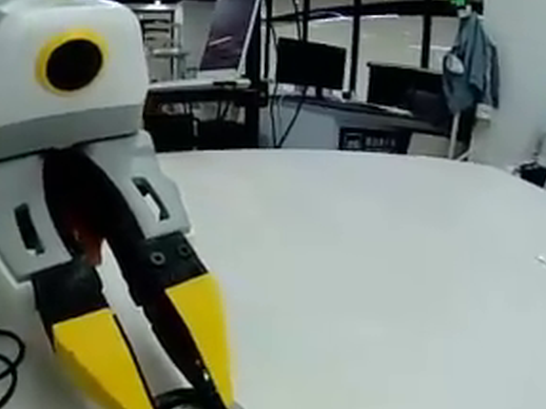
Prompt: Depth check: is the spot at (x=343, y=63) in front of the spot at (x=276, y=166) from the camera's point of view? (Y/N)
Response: N

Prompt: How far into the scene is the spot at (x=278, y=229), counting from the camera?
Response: Approximately 0.346 metres.

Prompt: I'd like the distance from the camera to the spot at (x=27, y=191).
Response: Close to 0.138 metres.

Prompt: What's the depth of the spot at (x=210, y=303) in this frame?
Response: 0.139 metres.

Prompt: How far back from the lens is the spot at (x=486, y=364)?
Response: Estimated at 0.196 metres.

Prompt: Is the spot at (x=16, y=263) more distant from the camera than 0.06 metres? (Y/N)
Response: Y

